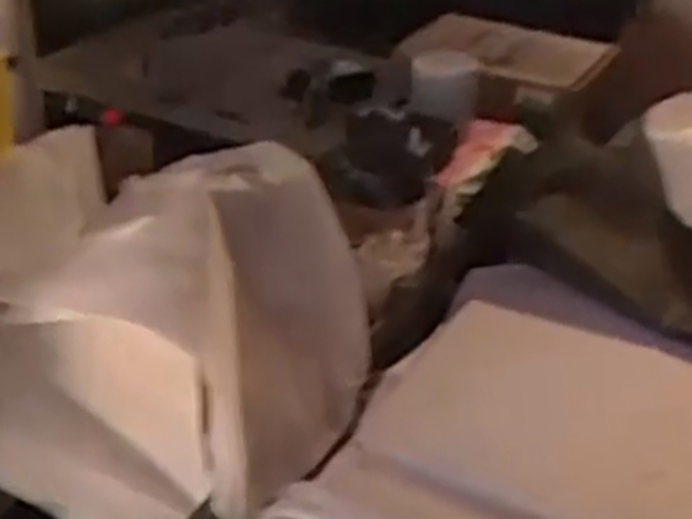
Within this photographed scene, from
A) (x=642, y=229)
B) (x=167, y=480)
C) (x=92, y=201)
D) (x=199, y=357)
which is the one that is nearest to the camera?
(x=199, y=357)

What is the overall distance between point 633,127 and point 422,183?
1.406ft

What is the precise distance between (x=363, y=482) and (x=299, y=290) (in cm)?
17.9

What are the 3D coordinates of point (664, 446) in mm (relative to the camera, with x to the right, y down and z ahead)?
(296, 175, 1086)

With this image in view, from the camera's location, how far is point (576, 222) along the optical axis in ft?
4.287

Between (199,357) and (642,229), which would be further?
(642,229)

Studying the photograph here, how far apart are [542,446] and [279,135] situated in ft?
2.269

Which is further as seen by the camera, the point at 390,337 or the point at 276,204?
the point at 390,337

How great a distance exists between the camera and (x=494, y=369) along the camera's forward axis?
1.135 m

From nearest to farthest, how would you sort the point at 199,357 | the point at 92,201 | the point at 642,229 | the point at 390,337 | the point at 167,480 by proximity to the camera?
1. the point at 199,357
2. the point at 167,480
3. the point at 92,201
4. the point at 390,337
5. the point at 642,229

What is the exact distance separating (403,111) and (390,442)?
49.6cm

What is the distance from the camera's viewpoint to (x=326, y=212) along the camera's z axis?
1.094 metres

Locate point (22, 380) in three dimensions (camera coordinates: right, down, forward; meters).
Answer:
(-0.279, 0.104, 0.948)

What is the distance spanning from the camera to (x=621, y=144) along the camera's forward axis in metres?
1.596

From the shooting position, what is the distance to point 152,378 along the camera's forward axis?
0.889 meters

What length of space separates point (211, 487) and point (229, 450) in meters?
0.037

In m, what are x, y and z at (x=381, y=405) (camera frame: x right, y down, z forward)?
(0.033, 0.138, 1.072)

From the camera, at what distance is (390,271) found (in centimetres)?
120.2

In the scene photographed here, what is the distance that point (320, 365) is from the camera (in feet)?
3.407

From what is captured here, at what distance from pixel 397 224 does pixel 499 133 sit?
0.967 ft

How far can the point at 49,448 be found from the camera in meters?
0.933

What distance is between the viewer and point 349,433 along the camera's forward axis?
1.079m

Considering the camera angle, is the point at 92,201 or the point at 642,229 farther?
the point at 642,229
